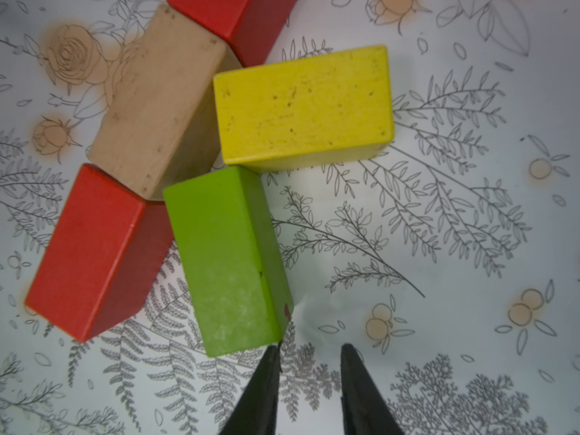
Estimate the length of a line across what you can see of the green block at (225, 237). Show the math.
Physical span ≈ 6.1 cm
Endpoints: (208, 174), (255, 347)
Apparent span = √((255 - 208)² + (347 - 174)²) = 179 px
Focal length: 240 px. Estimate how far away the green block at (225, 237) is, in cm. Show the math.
Depth = focal length · physical span / apparent span = 240 · 6.1 / 179 = 8.2 cm
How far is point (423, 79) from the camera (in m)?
0.11
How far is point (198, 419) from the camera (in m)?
0.12
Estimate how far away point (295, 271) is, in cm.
11.6
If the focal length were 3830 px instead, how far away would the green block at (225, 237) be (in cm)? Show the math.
Depth = focal length · physical span / apparent span = 3830 · 6.1 / 179 = 130.5 cm
